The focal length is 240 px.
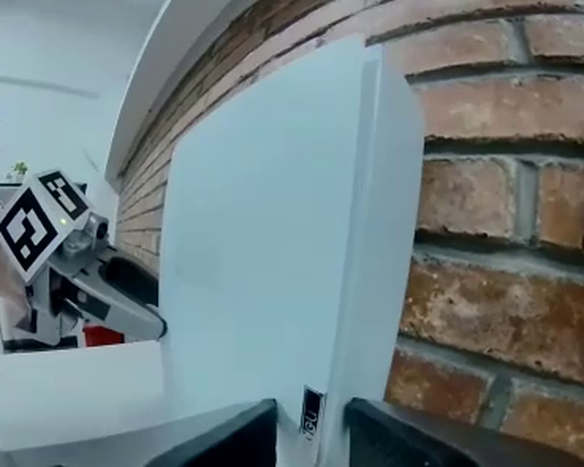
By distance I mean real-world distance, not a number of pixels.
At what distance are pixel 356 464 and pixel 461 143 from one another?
180 millimetres

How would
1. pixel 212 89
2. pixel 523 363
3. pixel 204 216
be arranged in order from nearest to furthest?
pixel 523 363 < pixel 204 216 < pixel 212 89

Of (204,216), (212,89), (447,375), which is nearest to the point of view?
(447,375)

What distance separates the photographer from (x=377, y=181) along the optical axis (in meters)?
0.092

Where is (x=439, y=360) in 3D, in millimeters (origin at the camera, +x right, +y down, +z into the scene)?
(84, 69, 108)

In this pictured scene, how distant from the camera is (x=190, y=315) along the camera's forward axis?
0.505 ft

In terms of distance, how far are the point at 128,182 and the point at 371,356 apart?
1649mm

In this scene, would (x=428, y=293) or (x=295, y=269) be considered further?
(x=428, y=293)

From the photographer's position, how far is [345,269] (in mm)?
86

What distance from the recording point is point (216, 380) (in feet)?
0.413

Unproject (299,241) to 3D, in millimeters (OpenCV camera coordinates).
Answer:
(3, 3, 101)

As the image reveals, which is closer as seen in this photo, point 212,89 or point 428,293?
point 428,293

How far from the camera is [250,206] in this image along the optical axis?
4.88 inches

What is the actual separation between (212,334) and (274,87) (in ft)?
0.480

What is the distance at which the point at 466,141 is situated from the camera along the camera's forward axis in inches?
4.86

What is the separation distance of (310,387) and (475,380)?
9.3 cm

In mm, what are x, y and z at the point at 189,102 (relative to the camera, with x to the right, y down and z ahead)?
(-260, -340, 579)

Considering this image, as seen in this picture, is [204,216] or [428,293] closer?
[428,293]

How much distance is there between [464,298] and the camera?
0.108 m

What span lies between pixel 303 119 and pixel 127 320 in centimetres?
21.8

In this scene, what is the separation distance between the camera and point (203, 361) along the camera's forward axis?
0.452 ft

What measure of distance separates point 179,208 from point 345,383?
179 millimetres

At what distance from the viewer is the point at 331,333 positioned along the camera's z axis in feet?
0.278
